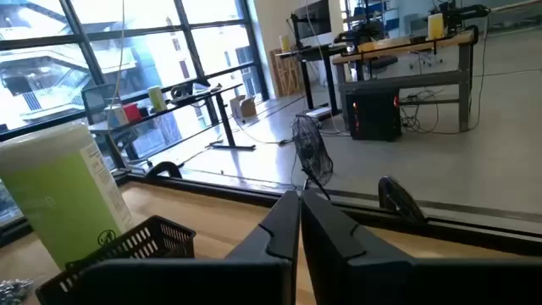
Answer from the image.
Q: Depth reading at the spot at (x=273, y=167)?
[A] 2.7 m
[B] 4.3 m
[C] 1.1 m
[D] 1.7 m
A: [A] 2.7 m
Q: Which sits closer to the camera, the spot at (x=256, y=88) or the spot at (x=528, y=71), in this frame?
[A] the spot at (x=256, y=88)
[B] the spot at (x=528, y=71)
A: [B] the spot at (x=528, y=71)
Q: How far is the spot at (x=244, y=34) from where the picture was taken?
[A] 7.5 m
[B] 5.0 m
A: [B] 5.0 m
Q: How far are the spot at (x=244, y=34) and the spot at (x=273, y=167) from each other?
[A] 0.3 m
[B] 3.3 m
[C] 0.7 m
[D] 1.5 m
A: [B] 3.3 m
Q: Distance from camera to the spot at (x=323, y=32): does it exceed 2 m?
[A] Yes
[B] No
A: [A] Yes
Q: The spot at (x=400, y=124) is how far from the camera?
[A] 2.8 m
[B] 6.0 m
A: [A] 2.8 m
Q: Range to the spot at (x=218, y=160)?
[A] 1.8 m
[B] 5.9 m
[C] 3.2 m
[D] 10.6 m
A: [C] 3.2 m
